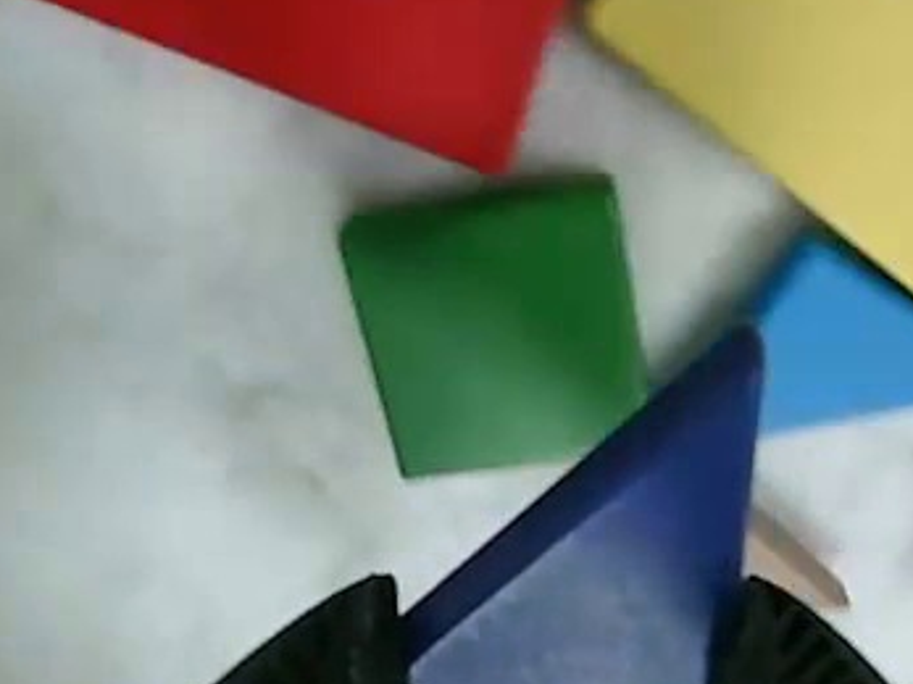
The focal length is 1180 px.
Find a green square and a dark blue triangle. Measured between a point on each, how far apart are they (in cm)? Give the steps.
Green square: pixel (495, 295), depth ~ 14.6 cm
Dark blue triangle: pixel (564, 645), depth ~ 12.4 cm
Gap in the image plane ~ 4.1 cm
Depth gap = 14.6 - 12.4 = 2.2 cm
Straight-line distance = sqrt(gap in the image plane**2 + depth gap**2) = sqrt(4.1**2 + 2.2**2) = 4.7 cm
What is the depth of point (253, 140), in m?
0.15
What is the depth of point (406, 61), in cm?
13.5
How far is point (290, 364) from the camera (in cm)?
16.2
